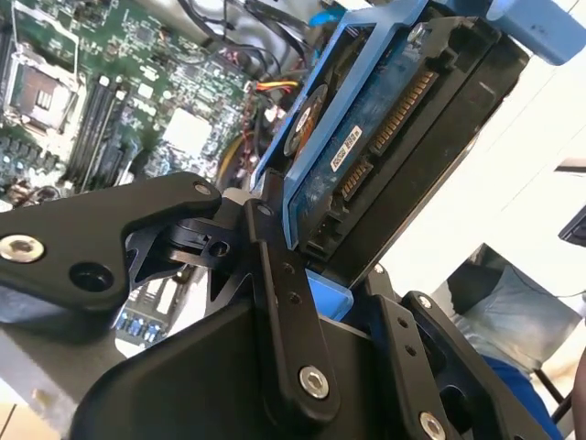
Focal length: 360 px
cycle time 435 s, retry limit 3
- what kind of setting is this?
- Looks like an indoor workspace with an opened-up computer and a person nearby.
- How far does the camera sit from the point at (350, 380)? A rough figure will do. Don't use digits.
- eight centimetres
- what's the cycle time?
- The cycle time is 435 s.
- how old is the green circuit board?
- Can't tell its age from the photo.
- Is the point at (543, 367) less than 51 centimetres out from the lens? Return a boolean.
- false
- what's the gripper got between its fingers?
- a hard drive in a blue caddy
